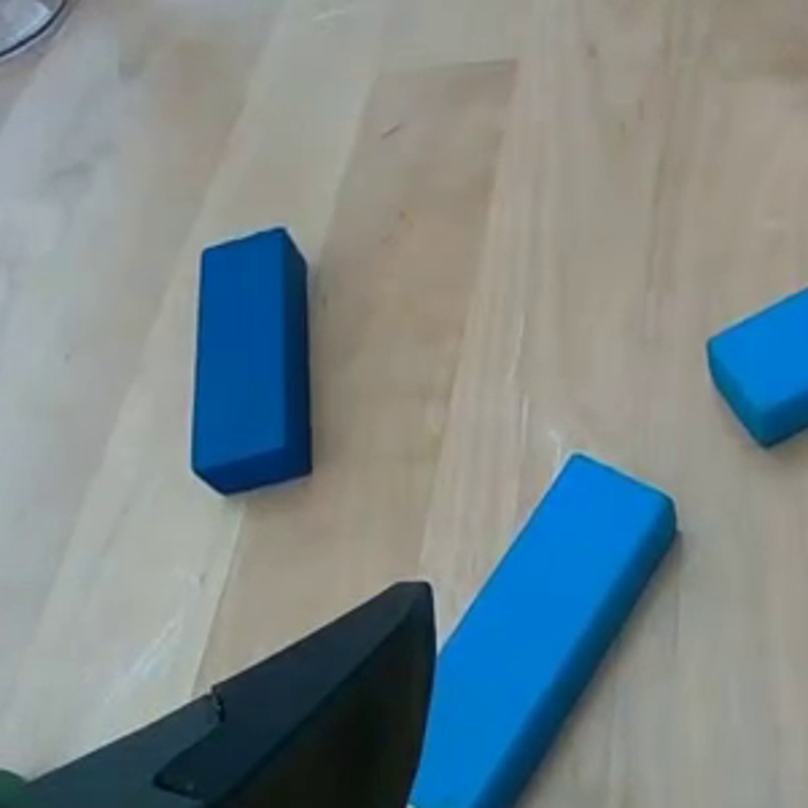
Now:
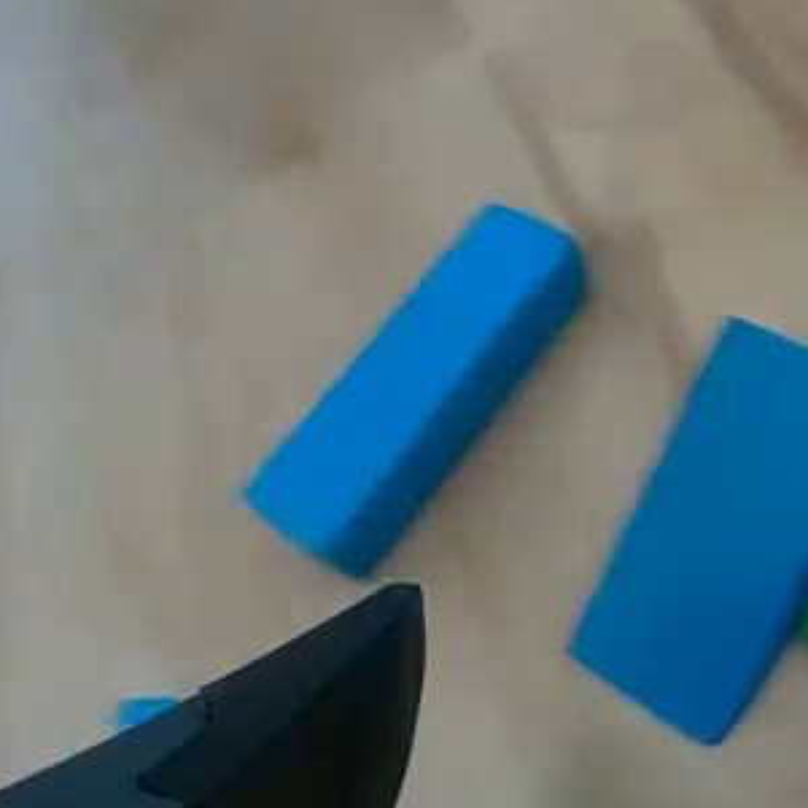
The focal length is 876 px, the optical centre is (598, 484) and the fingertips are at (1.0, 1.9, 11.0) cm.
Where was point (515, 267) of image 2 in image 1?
out of view
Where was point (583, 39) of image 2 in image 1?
out of view
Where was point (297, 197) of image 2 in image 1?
[799, 108]
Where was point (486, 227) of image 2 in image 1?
out of view
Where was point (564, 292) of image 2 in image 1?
out of view
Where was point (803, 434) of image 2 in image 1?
out of view
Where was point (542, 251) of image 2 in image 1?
out of view
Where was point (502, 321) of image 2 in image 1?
out of view
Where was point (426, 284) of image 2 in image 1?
out of view
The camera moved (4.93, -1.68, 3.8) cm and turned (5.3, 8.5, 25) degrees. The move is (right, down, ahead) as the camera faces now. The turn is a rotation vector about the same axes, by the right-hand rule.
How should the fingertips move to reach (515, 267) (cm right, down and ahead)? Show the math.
Match in image 1: out of view, so can't triangulate
Depth by eye: about 16.5 cm
Right of the camera = (x - centre x) * depth / focal length = (515 - 598) * 16.5 / 876 = -1.6 cm
Down from the camera = (y - centre y) * depth / focal length = (267 - 484) * 16.5 / 876 = -4.1 cm
From the fingertips = (right, down, depth) - fingertips = (-1.6, -4.1, 16.5) - (1.0, 1.9, 11.0) = (-2.6, -6.0, 5.5) cm
Between the fingers? no
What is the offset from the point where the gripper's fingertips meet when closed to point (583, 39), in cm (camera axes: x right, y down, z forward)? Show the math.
Match in image 1: out of view, so can't triangulate
Depth by eye: about 21.1 cm
Right of the camera = (x - centre x) * depth / focal length = (583 - 598) * 21.1 / 876 = -0.4 cm
Down from the camera = (y - centre y) * depth / focal length = (39 - 484) * 21.1 / 876 = -10.7 cm
From the fingertips = (right, down, depth) - fingertips = (-0.4, -10.7, 21.1) - (1.0, 1.9, 11.0) = (-1.4, -12.6, 10.1) cm
Between the fingers? no
